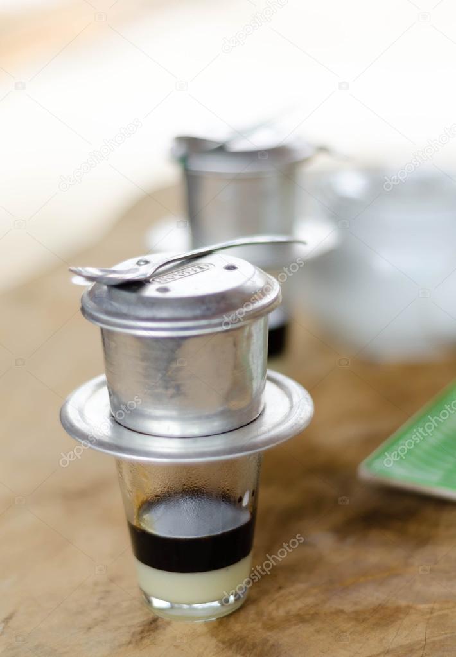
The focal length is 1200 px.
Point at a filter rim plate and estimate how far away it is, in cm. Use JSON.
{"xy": [200, 449], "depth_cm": 43.7}
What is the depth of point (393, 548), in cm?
53.0
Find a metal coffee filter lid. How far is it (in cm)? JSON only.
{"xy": [184, 297], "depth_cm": 43.1}
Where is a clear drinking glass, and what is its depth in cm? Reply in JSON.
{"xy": [191, 534], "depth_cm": 46.8}
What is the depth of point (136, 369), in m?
0.443
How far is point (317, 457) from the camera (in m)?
0.602
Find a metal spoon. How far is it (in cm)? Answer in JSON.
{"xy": [149, 266], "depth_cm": 45.3}
